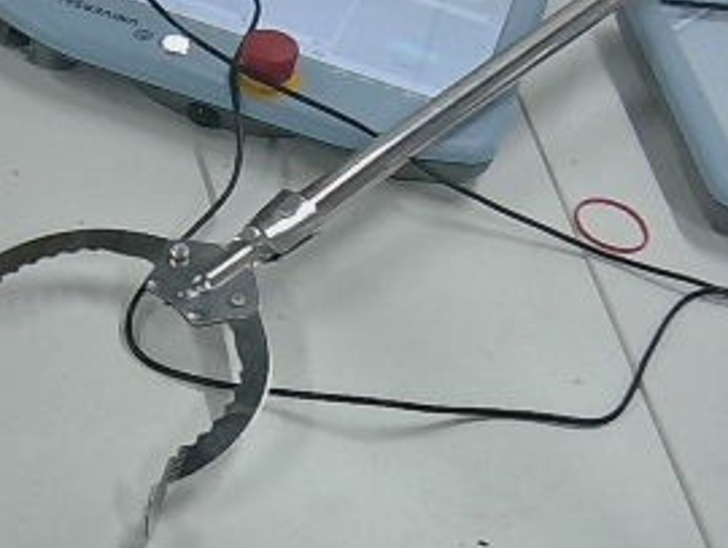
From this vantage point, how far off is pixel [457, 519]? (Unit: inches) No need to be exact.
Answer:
Around 20 in.
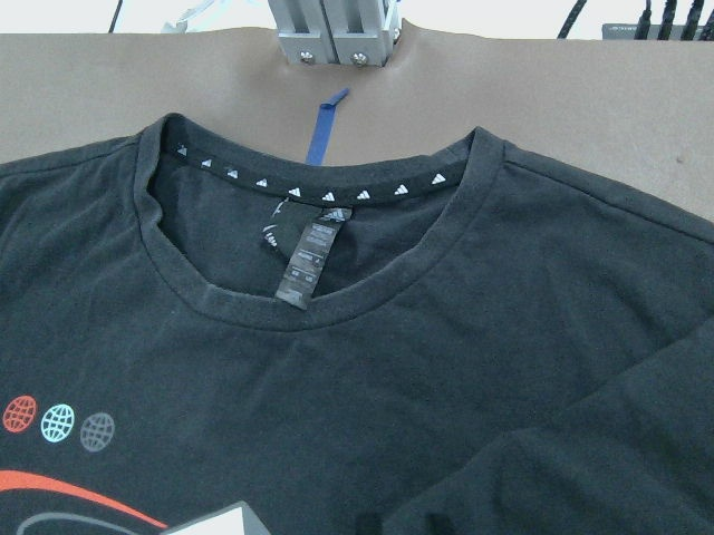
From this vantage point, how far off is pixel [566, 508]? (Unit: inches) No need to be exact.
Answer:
Around 8 in.
